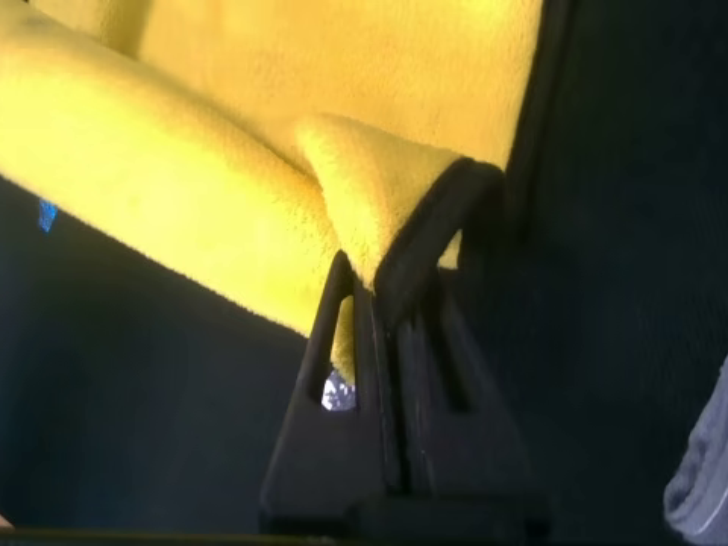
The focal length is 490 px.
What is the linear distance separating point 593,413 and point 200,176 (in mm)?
164

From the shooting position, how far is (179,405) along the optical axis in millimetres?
255

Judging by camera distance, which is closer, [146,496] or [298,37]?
[298,37]

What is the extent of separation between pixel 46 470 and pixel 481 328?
11.35 inches

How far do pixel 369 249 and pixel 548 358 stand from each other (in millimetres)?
112

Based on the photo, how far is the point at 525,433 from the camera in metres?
0.195

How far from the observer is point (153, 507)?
271 millimetres

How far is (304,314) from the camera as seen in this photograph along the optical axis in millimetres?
150

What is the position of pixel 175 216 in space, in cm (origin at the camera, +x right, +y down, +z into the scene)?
(-6.4, -1.9, 16.5)

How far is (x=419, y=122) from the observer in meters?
0.183

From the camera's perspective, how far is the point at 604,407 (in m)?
0.184

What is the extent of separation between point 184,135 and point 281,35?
0.208 feet

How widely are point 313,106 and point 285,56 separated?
0.023 metres

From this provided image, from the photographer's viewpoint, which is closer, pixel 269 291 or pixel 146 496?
pixel 269 291

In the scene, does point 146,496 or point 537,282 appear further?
point 146,496

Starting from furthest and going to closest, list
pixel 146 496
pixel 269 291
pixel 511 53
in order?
pixel 146 496, pixel 511 53, pixel 269 291

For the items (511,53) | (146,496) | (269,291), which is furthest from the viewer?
(146,496)

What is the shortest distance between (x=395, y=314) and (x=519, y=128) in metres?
0.115

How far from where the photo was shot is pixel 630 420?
0.181m

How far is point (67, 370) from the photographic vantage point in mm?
281

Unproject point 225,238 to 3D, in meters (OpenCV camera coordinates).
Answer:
(-0.045, -0.011, 0.159)

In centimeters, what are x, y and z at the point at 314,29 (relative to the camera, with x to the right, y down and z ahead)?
(-1.9, -9.5, 19.2)

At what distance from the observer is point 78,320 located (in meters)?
0.274
